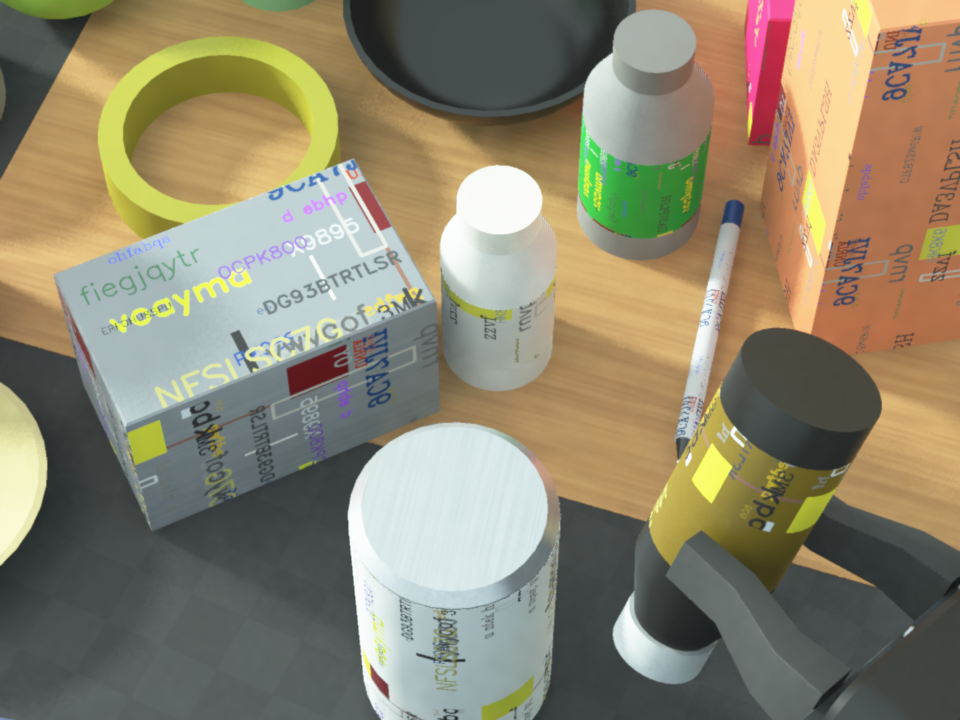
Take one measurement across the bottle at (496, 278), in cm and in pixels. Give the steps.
True size ~ 4.1 cm
Opposite edges: (441, 278), (555, 278)
Apparent size = 555 - 441 = 114 px
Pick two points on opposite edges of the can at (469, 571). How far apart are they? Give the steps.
True size ~ 6.4 cm
Opposite edges: (353, 571), (556, 571)
Apparent size = 556 - 353 = 203 px
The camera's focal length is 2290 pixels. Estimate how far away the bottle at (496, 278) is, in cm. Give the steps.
Distance from the camera = focal length * true size / apparent size = 2290 * 4.1 / 114 = 82.4 cm
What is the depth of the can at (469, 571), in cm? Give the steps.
Distance from the camera = focal length * true size / apparent size = 2290 * 6.4 / 203 = 72.2 cm
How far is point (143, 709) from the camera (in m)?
0.804
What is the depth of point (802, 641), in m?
0.633
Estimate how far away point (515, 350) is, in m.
0.852
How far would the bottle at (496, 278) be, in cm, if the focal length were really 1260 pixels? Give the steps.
Distance from the camera = focal length * true size / apparent size = 1260 * 4.1 / 114 = 45.3 cm
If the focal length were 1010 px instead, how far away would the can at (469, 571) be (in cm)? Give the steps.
Distance from the camera = focal length * true size / apparent size = 1010 * 6.4 / 203 = 31.8 cm
